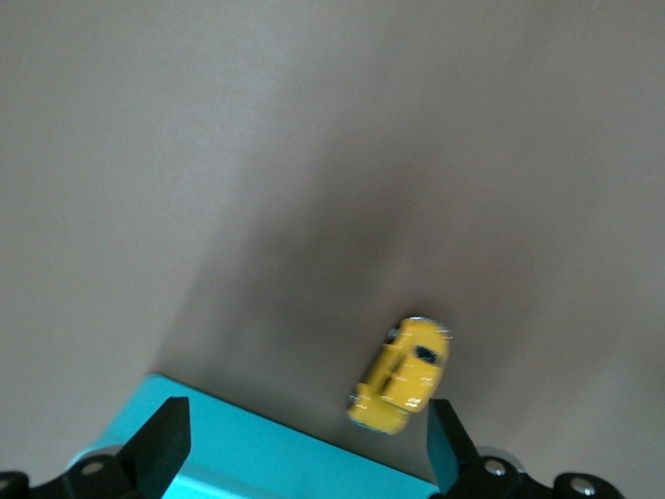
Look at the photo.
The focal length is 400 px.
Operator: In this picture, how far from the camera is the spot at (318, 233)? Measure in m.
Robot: 0.28 m.
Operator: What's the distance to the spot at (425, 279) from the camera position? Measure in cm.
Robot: 30 cm.
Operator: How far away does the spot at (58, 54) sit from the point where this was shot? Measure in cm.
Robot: 23 cm.
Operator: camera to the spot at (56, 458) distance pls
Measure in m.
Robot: 0.29 m.
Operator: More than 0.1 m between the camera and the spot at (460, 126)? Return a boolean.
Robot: True
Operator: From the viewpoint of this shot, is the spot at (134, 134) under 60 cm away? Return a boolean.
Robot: True
